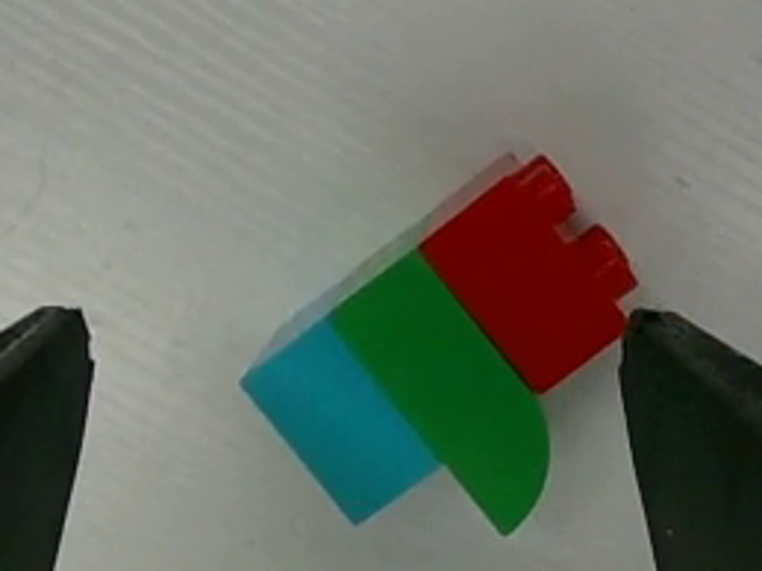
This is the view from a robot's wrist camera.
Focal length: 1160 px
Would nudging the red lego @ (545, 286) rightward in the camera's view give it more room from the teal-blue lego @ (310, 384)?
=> yes
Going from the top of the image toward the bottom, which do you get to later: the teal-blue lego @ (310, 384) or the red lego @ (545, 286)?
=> the teal-blue lego
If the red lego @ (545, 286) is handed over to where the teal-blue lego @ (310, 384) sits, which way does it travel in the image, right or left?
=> left
